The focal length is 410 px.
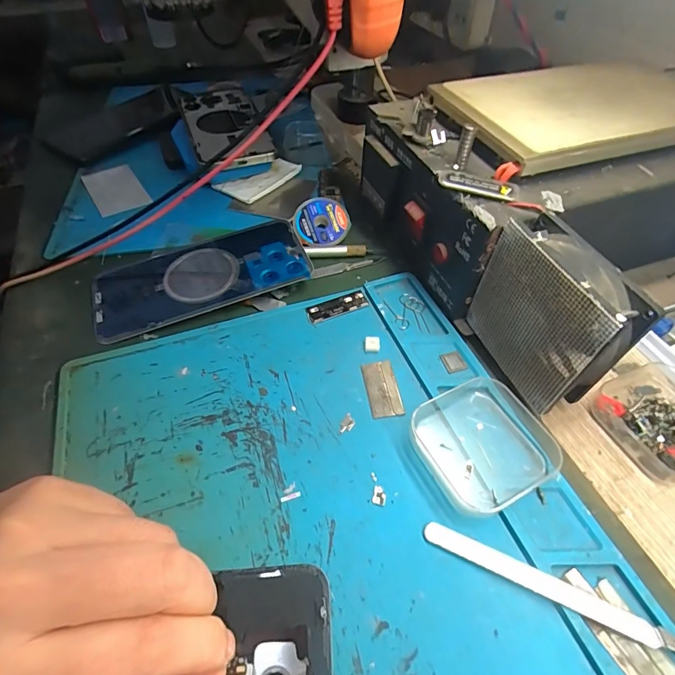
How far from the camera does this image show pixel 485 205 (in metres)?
0.23

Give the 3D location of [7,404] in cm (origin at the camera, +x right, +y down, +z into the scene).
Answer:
(-19.6, 4.0, 24.2)

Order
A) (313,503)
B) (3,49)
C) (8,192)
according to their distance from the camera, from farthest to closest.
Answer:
(8,192)
(3,49)
(313,503)

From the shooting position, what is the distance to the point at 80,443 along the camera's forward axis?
0.23 meters

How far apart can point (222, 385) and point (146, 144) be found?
31.7 cm

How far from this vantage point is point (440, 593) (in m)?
0.18

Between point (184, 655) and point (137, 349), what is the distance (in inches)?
7.27

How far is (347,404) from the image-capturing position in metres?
0.24

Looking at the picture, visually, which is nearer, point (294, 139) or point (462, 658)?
point (462, 658)

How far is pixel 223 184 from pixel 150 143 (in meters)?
0.11

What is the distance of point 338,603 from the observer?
17.9 cm

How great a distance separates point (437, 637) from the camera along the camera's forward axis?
172mm

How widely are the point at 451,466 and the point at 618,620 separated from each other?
8.8 cm

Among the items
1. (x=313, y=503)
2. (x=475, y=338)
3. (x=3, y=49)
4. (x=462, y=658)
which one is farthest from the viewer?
(x=3, y=49)

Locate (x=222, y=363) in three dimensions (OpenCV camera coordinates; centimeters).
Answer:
(-7.4, 1.7, 26.1)

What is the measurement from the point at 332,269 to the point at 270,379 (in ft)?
0.36

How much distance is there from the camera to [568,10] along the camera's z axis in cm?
45.2

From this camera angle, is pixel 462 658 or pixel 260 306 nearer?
pixel 462 658

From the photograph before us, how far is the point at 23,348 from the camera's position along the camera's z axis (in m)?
0.27

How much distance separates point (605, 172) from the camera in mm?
252

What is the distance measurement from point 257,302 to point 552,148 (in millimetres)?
209

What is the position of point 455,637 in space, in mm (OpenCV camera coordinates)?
(50, 127, 173)

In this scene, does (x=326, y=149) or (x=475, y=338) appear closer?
(x=475, y=338)
